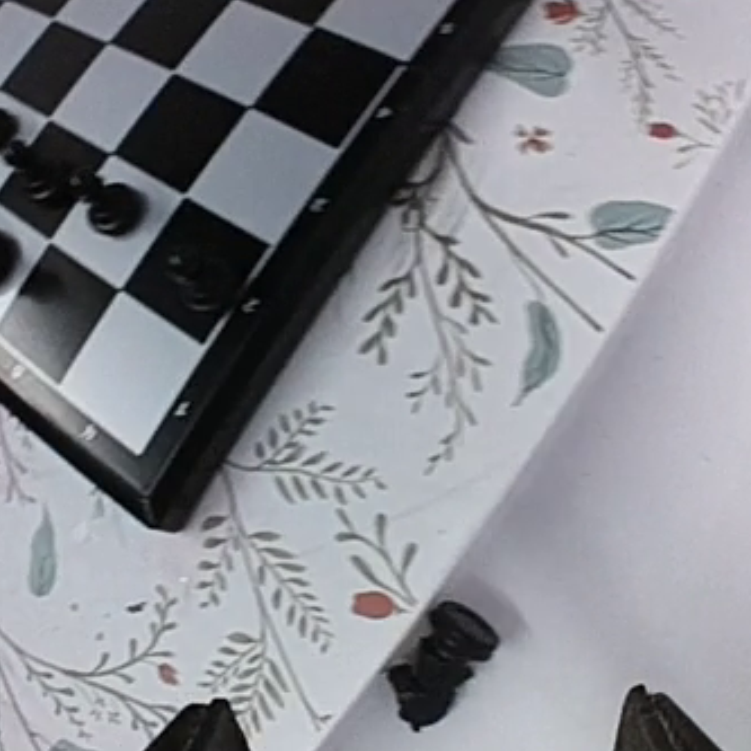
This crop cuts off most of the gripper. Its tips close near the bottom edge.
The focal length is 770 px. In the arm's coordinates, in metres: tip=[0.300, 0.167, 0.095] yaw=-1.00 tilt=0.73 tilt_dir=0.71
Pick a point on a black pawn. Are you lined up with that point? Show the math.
Black pawn: pixel (458, 641)
Going straight down, the gripper lands at: (463, 664)
Error right in the picture ≈ 0.000 m
Error up in the picture ≈ 0.005 m
Picture right, in the arm's axes = (cos(yaw), sin(yaw)) = (cos(-1.00), sin(-1.00)) = (0.540, -0.841)
Picture up, in the arm's axes = (-sin(yaw), cos(yaw)) = (0.841, 0.540)
Move = error right * picture right + error up * picture up = 0.000 * (0.540, -0.841) + 0.005 * (0.841, 0.540) = (0.004, 0.003) m
New position = tip + move = (0.300, 0.167) + (0.004, 0.003) = (0.304, 0.170) m
Length of the move = sqrt(0.004^2 + 0.003^2) = 0.005 m
Lined up (within 0.02 m)? 0.005 < 0.02, so yes
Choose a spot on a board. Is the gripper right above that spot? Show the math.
Board: pixel (233, 12)
Going straight down, the gripper lands at: (463, 664)
Error right in the picture ≈ -0.064 m
Error up in the picture ≈ 0.185 m
Picture right, in the arm's axes = (cos(yaw), sin(yaw)) = (cos(-1.00), sin(-1.00)) = (0.540, -0.841)
Picture up, in the arm's axes = (-sin(yaw), cos(yaw)) = (0.841, 0.540)
Move = error right * picture right + error up * picture up = -0.064 * (0.540, -0.841) + 0.185 * (0.841, 0.540) = (0.121, 0.154) m
New position = tip + move = (0.300, 0.167) + (0.121, 0.154) = (0.421, 0.321) m
Length of the move = sqrt(0.121^2 + 0.154^2) = 0.196 m
Lined up (within 0.02 m)? 0.196 >= 0.02, so no
